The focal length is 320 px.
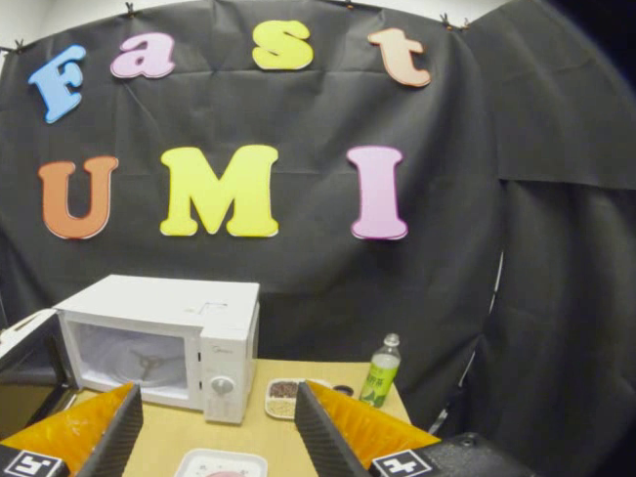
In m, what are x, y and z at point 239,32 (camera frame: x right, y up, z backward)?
(-0.181, 0.815, -0.850)

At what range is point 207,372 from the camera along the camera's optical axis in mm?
488

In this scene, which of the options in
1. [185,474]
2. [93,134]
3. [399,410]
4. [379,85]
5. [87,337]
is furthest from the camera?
[379,85]

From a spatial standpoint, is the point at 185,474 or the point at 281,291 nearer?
the point at 185,474

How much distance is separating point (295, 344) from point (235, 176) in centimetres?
62.8

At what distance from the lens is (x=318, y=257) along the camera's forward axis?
946 mm

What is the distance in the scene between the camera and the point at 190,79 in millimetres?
835

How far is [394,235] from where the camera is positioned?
0.966 metres

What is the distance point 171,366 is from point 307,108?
90.2 centimetres

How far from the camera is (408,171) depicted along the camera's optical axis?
94.6cm

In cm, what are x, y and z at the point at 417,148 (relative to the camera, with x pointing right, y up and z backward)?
(33.9, 32.2, -94.1)

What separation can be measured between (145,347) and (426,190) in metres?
0.941

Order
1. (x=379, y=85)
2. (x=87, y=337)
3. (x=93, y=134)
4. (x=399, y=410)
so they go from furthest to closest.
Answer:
(x=379, y=85), (x=93, y=134), (x=399, y=410), (x=87, y=337)

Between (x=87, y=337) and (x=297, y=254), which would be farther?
(x=297, y=254)

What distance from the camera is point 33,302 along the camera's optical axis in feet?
2.420

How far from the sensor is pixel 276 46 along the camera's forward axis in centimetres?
88.0

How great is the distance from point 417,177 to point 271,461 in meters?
0.924

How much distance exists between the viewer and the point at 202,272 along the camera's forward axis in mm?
902

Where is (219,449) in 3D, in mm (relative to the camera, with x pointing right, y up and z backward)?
(-148, -446, -444)

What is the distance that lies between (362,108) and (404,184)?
29.5cm

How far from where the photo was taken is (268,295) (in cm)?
93.7

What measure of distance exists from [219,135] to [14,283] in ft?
3.092

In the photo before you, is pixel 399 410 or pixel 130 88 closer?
pixel 399 410
